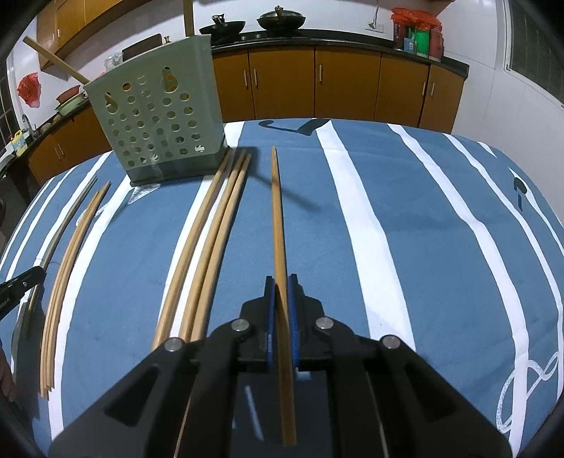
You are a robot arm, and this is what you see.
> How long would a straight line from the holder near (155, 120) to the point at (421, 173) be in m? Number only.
0.298
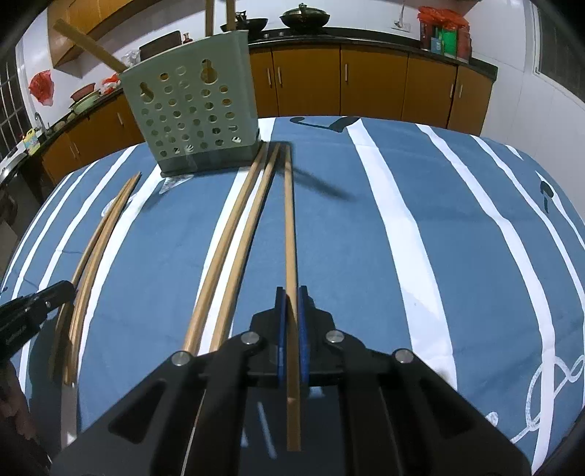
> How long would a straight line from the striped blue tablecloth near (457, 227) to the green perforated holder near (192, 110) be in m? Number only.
0.274
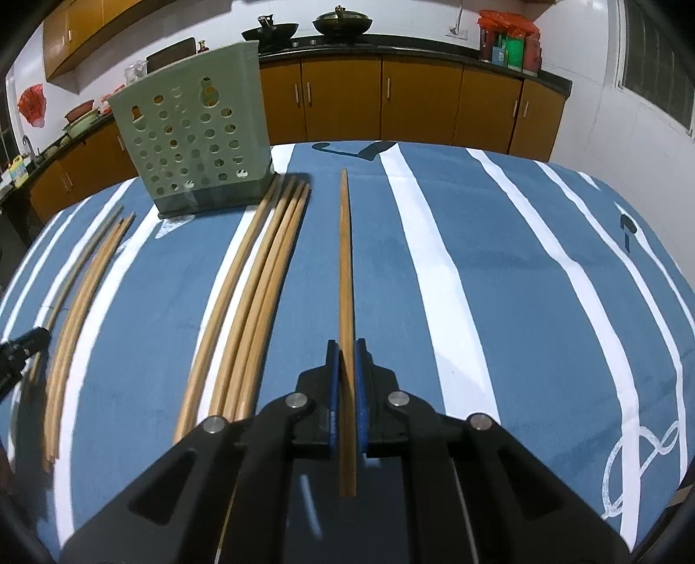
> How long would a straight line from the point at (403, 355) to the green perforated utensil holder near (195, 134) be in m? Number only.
0.223
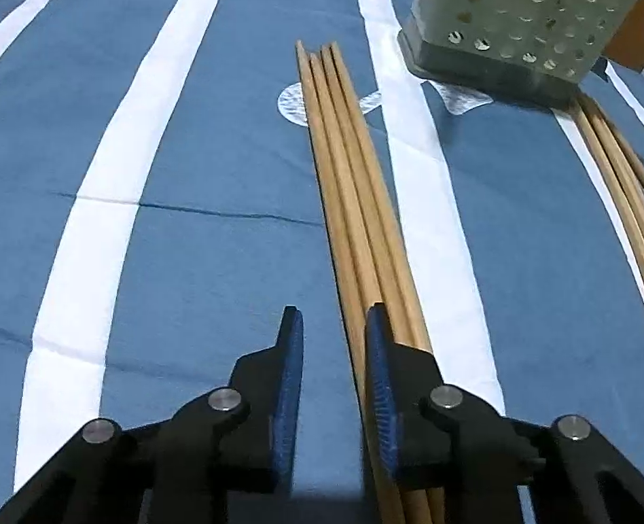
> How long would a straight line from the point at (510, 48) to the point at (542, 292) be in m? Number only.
0.157
